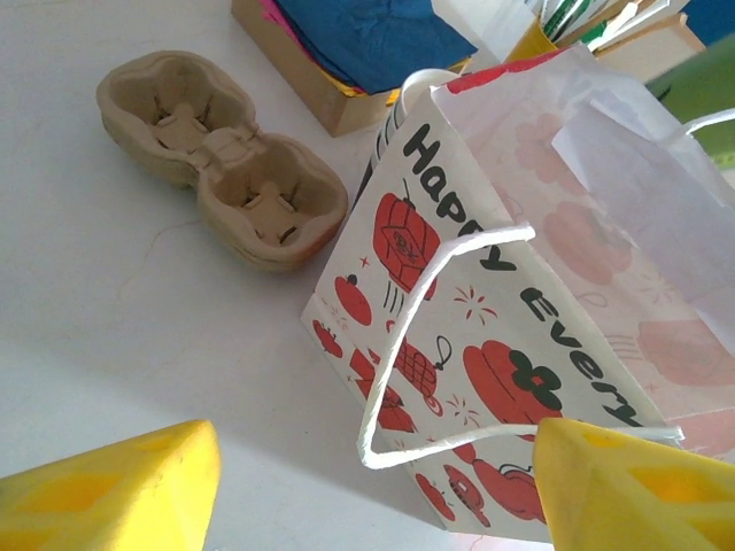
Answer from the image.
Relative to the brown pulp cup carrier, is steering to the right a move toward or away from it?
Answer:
Away from.
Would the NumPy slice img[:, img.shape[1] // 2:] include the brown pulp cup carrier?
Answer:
No.
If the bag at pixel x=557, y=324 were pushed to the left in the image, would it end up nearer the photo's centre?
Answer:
Yes.
